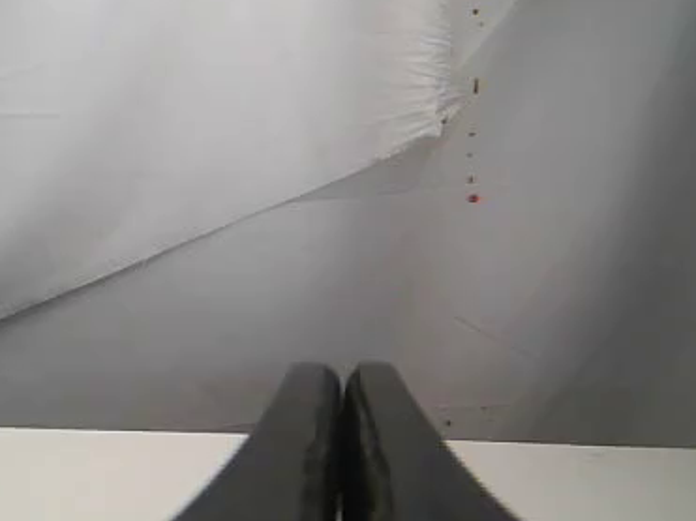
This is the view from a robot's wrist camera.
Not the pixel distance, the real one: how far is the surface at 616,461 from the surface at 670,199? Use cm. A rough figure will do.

27 centimeters

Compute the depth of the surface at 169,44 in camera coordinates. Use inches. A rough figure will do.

30 inches

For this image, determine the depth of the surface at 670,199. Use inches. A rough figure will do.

32 inches

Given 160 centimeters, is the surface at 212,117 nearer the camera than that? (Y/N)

Y

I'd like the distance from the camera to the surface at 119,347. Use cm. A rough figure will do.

82 centimeters

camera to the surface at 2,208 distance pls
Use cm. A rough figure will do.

77 centimeters

